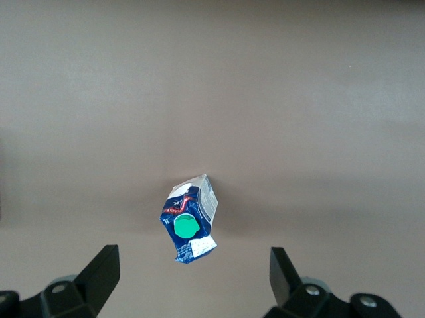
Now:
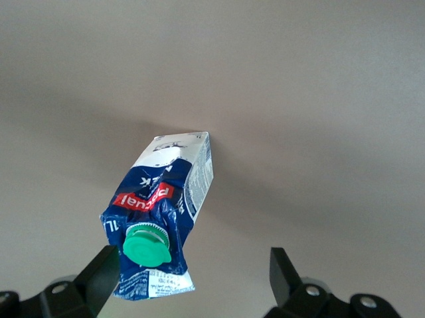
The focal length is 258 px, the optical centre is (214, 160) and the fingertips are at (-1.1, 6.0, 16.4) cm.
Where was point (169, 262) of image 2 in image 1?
[199, 229]
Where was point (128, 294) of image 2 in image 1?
[182, 258]
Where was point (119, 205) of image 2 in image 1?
[166, 212]
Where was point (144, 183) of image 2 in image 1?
[175, 204]
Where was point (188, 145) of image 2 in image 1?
[194, 181]
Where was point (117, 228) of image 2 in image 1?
[169, 222]
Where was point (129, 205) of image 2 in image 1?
[171, 211]
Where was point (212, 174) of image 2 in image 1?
[216, 201]
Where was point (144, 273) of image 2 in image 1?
[188, 246]
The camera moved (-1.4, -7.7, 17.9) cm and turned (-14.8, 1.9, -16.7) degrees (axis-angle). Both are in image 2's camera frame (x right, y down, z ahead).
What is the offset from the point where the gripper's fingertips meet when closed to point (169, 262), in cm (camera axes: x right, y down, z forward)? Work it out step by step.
Match in image 1: (199, 229)
Lens distortion: small
Without the rotation = (199, 229) rotated by (14.8, -1.9, 16.7) degrees = (182, 154)
Shift in y = 154 - 262 = -108 px
Pixels from centre = 154 - 160 = -6 px
Depth = (focal length × move down - pixels from centre × move ahead) / shift = (258 × (-7.7) - (-6) × 17.9) / (-108) = (-1986.6 - (-107.4)) / (-108) = -1879.2 / (-108) = 17.4 cm
Right of the camera = (x - centre x) × depth / focal length = (169 - 214) × 17.4 / 258 = -3.0 cm
Down from the camera = (y - centre y) × depth / focal length = (262 - 160) × 17.4 / 258 = 6.9 cm
Offset = (right, down, depth) - fingertips = (-3.0, 6.9, 17.4) - (-1.1, 6.0, 16.4) = (-1.9, 0.9, 1.0) cm
Between the fingers? maybe
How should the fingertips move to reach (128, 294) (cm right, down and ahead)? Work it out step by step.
Match in image 1: (182, 258)
Lens distortion: small
Without the rotation = (182, 258) rotated by (14.8, -1.9, 16.7) degrees = (159, 175)
Shift in y = 175 - 294 = -119 px
Pixels from centre = 175 - 160 = 15 px
Depth = (focal length × move down - pixels from centre × move ahead) / shift = (258 × (-7.7) - 15 × 17.9) / (-119) = (-1986.6 - 268.5) / (-119) = -2255.1 / (-119) = 19.0 cm
Right of the camera = (x - centre x) × depth / focal length = (128 - 214) × 19.0 / 258 = -6.3 cm
Down from the camera = (y - centre y) × depth / focal length = (294 - 160) × 19.0 / 258 = 9.9 cm
Offset = (right, down, depth) - fingertips = (-6.3, 9.9, 19.0) - (-1.1, 6.0, 16.4) = (-5.2, 3.9, 2.6) cm
Between the fingers? no
